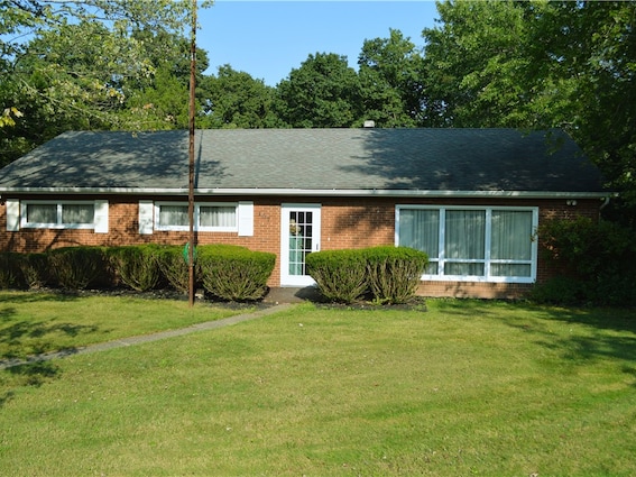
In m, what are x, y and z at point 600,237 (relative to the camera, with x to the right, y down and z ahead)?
(6.40, -0.02, 13.14)

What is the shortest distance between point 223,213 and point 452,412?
10868mm

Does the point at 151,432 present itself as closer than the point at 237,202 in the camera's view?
Yes

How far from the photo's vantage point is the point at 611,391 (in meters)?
6.47

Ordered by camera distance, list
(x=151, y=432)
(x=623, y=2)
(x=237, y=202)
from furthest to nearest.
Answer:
(x=237, y=202)
(x=623, y=2)
(x=151, y=432)

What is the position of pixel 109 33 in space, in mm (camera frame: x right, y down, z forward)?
(-3937, -3873, 10734)

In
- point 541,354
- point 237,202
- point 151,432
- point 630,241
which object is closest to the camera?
point 151,432

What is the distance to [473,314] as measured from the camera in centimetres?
1182

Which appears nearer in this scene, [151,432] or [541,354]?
[151,432]

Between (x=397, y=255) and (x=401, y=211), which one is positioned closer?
(x=397, y=255)

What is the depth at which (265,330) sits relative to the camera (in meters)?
9.79

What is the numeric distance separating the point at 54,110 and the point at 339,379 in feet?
25.9

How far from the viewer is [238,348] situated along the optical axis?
843 centimetres

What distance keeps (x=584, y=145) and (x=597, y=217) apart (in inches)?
71.0

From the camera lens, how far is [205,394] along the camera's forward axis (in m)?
6.27

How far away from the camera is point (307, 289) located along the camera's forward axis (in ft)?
49.6

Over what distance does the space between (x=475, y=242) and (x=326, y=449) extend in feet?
35.5

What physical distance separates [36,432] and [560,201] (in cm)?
1304

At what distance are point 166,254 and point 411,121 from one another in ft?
82.2

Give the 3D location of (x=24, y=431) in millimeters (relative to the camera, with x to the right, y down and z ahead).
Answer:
(-2665, 1750, 5140)

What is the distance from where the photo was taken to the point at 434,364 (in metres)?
7.60

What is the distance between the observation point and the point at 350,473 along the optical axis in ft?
14.4

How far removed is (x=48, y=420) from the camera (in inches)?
213
